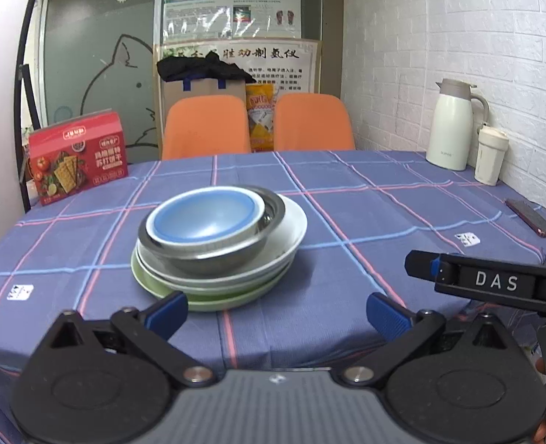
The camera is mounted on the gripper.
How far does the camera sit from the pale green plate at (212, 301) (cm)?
22.3cm
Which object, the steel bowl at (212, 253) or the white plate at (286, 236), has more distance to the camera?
The white plate
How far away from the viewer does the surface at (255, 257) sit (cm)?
24.2cm
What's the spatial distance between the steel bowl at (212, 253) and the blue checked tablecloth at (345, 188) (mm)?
344mm
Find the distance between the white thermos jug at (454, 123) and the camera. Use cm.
59.2cm
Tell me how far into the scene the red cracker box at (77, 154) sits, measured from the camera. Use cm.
46.3cm
